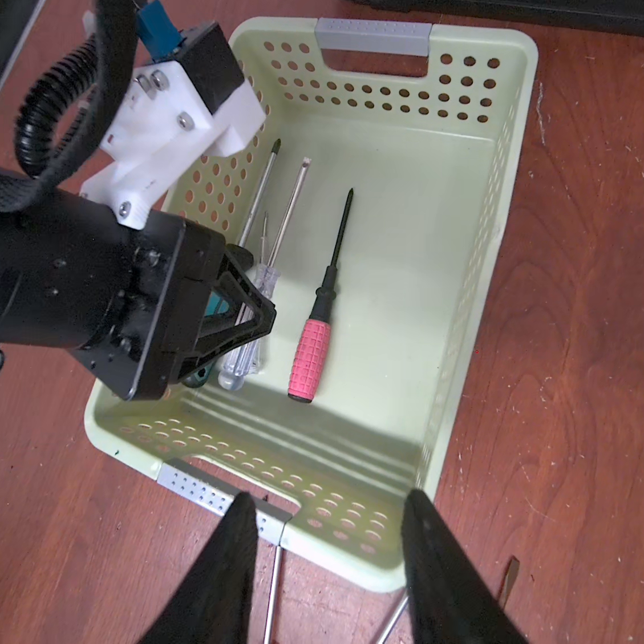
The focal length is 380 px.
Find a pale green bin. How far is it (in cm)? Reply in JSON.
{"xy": [341, 452], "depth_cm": 27.3}
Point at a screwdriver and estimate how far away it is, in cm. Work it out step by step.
Location: (311, 355)
Endpoints: (298, 400), (353, 195)
Size in the image = √((353 - 298)² + (400 - 195)²) = 212 px
Actual size ≈ 15.6 cm
Distance from the camera = focal length × actual size / size in the image = 380 × 15.6 / 212 = 28.0 cm
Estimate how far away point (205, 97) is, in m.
0.16
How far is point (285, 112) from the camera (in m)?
0.35
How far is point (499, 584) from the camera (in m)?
0.24
